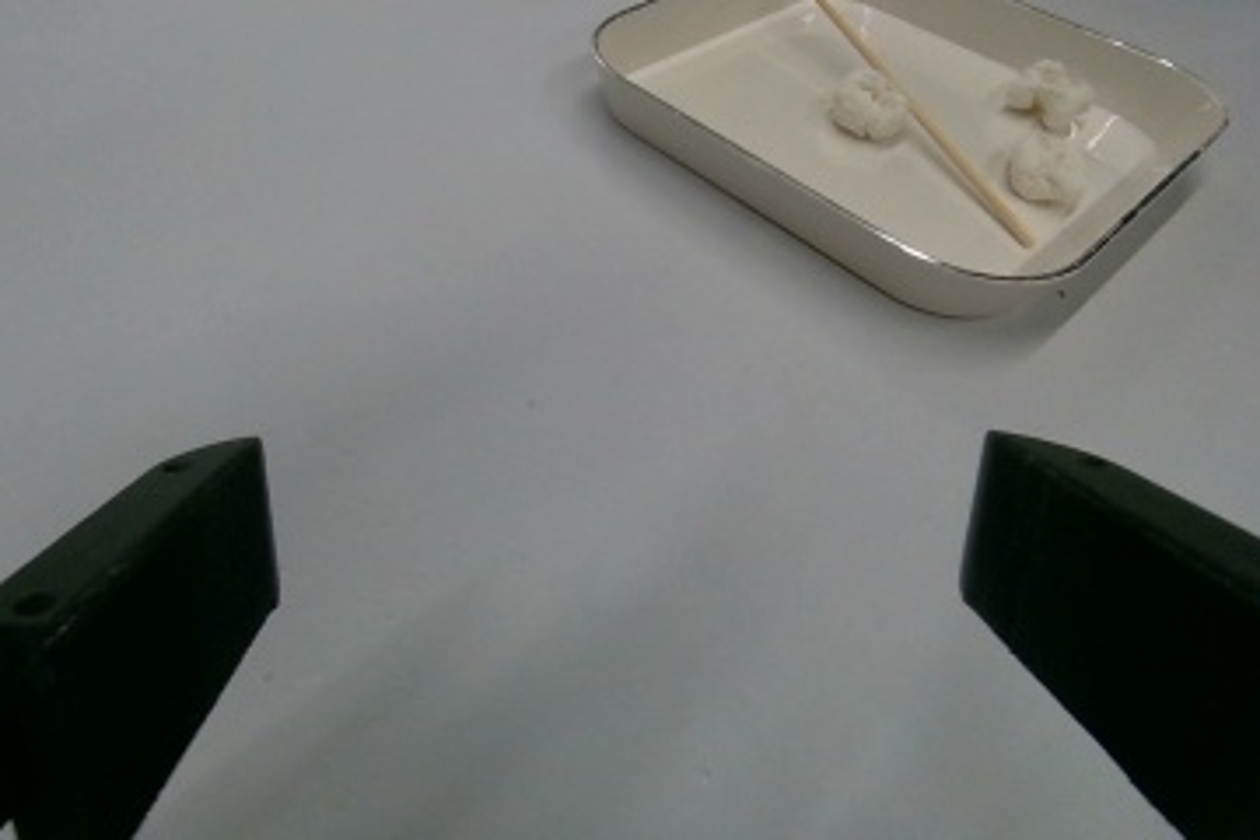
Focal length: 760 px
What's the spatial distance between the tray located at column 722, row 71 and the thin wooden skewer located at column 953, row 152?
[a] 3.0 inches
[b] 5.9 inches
[a] 3.0 inches
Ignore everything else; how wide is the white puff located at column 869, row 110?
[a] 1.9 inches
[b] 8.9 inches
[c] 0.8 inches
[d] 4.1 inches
[c] 0.8 inches
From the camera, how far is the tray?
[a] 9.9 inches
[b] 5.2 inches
[a] 9.9 inches
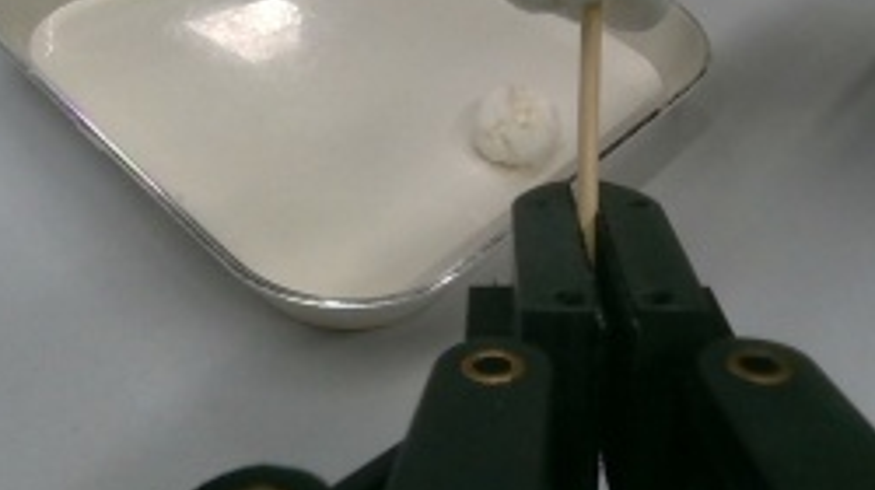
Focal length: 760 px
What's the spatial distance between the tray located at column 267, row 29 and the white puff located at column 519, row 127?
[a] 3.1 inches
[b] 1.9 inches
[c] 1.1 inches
[a] 3.1 inches
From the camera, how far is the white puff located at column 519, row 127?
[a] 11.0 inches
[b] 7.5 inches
[b] 7.5 inches
